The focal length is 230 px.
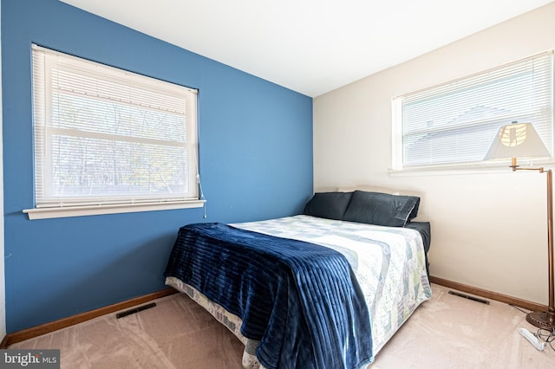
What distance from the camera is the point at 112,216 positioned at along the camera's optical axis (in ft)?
6.54

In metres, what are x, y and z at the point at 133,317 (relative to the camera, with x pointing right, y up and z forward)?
(-1.17, -1.09, 1.91)

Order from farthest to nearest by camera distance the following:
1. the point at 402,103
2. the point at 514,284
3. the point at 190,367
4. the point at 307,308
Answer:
the point at 402,103 → the point at 514,284 → the point at 190,367 → the point at 307,308

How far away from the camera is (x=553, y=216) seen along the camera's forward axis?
1808 mm

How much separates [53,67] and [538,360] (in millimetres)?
3765

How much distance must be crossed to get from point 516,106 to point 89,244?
376cm

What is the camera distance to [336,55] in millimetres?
2551

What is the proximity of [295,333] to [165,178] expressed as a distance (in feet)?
6.20

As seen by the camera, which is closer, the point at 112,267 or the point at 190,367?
the point at 190,367

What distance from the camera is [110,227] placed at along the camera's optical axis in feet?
6.51

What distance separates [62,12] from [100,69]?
1.40 feet

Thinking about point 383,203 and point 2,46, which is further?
point 383,203

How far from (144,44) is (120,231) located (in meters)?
1.73

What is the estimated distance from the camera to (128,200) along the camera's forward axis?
2.09 meters

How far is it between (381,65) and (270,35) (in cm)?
140

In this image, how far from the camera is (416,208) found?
247 centimetres

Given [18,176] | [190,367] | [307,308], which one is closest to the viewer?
[307,308]

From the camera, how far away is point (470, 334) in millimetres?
1596

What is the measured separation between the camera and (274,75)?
3.02 m

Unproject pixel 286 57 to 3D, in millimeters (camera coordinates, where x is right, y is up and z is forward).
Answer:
(101, 1413, 2596)

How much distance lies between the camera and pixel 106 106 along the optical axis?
2.00 metres

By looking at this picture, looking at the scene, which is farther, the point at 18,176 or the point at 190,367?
the point at 18,176

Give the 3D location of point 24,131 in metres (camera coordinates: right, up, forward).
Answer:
(-1.79, 0.38, 1.66)
